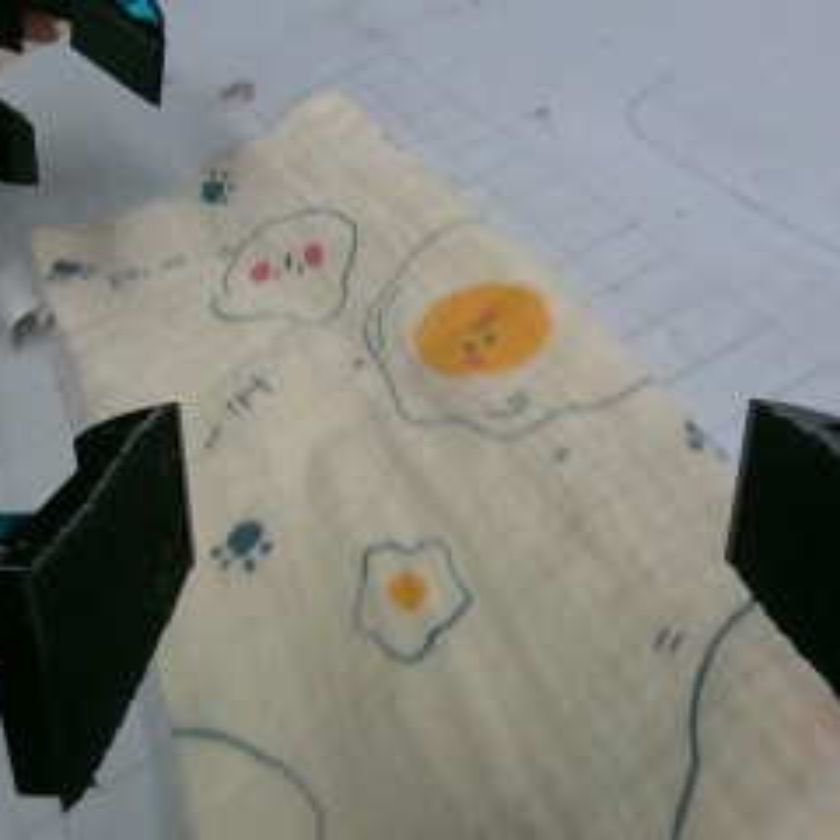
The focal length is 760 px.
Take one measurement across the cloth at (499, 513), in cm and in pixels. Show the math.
Real span ≈ 14.5 cm
Edge pixels: (161, 679), (686, 423)
Apparent span = √((686 - 161)² + (679 - 423)²) = 584 px
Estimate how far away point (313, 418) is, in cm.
22.4
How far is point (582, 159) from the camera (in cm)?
27.2
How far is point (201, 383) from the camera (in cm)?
24.5
